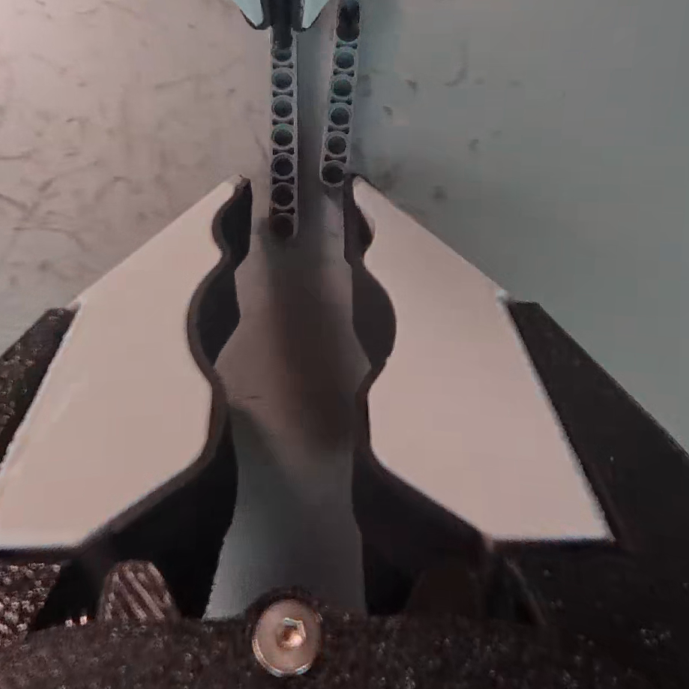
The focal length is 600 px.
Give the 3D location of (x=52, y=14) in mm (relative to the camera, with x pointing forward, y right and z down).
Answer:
(156, -84, -95)

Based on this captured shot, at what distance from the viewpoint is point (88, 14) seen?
15.6 cm

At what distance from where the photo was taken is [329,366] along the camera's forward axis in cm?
15.4

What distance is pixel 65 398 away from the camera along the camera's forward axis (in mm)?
80

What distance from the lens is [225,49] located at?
0.516 ft

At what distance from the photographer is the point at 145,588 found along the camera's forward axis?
0.062 meters

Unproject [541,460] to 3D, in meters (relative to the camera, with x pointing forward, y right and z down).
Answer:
(0.076, 0.023, 0.013)

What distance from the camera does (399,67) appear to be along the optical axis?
0.158 metres

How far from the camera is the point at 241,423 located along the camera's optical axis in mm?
152

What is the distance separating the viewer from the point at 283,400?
15.3cm

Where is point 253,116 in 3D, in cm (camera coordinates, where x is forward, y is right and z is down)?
(15.6, -2.5, -6.3)

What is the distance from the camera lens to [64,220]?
6.03 inches
